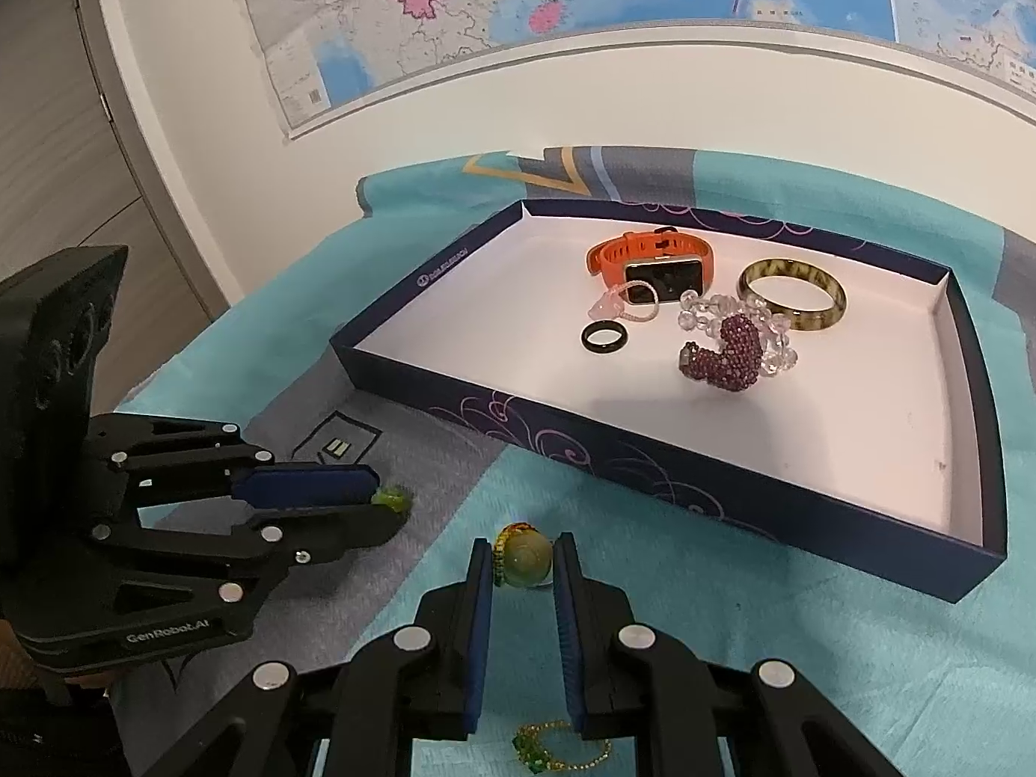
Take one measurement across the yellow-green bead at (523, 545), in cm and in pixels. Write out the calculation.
Actual size ~ 1.8 cm
Edges: (523, 522), (523, 587)
Size in the image = 587 - 522 = 65 px
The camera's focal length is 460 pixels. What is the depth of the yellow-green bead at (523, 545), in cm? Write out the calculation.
Depth = focal length * actual size / size in the image = 460 * 1.8 / 65 = 12.7 cm
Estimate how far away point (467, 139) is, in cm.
40.8
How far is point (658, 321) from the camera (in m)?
0.217
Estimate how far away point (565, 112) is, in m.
0.332
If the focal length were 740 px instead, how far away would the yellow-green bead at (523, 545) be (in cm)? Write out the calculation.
Depth = focal length * actual size / size in the image = 740 * 1.8 / 65 = 20.5 cm
